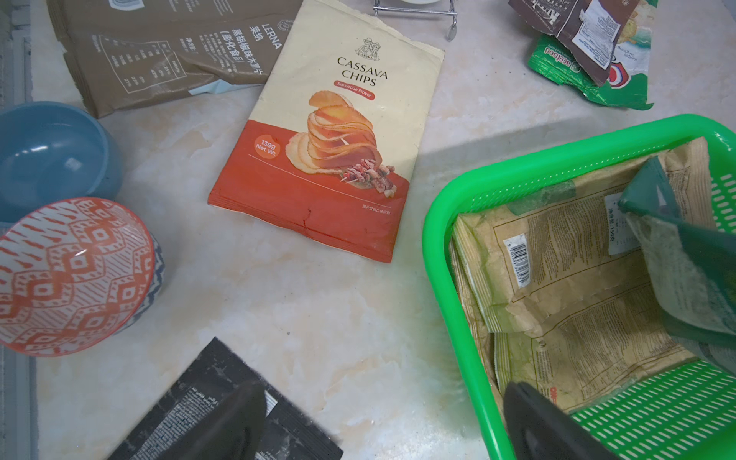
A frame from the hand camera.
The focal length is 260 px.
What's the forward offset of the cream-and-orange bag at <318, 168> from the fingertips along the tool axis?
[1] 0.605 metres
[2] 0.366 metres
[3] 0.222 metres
[3]

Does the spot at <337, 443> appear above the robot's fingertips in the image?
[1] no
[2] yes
[1]

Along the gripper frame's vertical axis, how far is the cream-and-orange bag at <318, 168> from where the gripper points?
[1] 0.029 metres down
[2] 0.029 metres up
[2]

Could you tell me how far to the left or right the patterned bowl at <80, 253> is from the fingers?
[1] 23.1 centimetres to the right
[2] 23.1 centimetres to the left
[2]

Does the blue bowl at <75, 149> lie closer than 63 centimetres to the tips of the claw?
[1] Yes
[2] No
[1]

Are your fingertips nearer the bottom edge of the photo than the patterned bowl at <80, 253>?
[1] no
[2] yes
[2]

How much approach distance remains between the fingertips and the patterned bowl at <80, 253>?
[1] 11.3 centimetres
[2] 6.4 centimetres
[1]

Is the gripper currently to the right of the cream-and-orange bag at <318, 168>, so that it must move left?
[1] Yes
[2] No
[1]

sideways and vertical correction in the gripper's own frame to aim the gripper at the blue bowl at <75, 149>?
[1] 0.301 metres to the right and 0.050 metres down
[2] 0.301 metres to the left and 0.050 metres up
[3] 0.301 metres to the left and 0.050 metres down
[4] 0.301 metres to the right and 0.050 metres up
[2]

